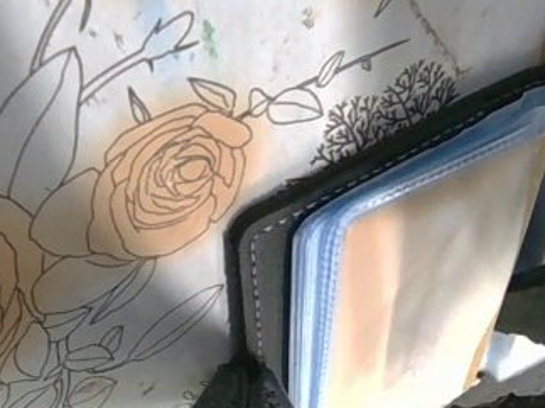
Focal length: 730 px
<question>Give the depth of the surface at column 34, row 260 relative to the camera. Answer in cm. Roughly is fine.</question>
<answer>10 centimeters.</answer>
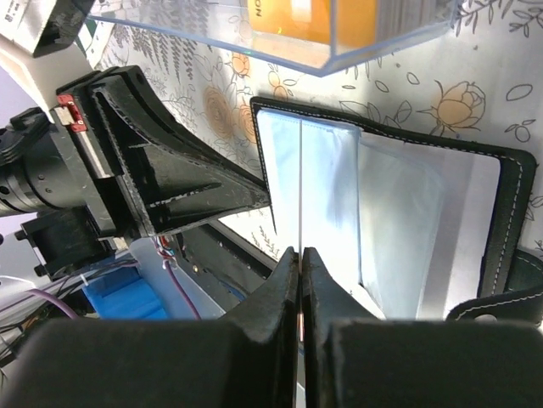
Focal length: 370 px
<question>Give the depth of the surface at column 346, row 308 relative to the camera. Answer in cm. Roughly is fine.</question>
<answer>8 centimeters.</answer>
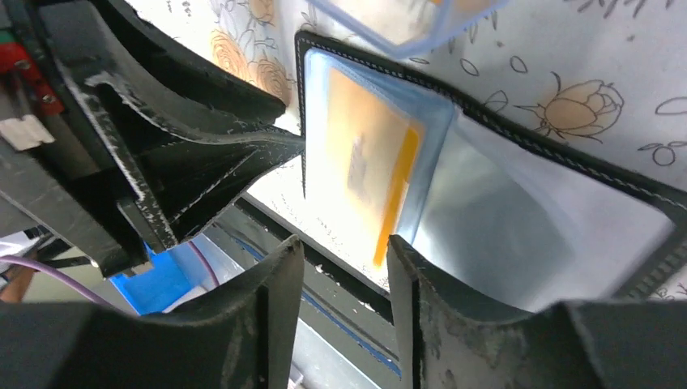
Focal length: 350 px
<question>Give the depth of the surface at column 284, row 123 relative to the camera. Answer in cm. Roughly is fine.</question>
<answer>20 centimeters.</answer>
